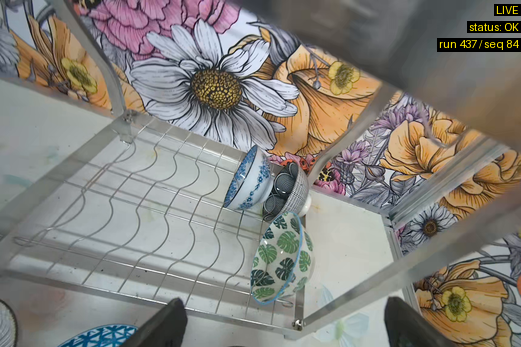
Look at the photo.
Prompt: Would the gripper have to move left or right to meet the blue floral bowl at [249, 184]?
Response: Left.

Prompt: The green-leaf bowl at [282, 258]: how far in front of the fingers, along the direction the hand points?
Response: Roughly 19.3 centimeters.

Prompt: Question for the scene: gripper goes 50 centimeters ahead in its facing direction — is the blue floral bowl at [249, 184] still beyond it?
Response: Nope.

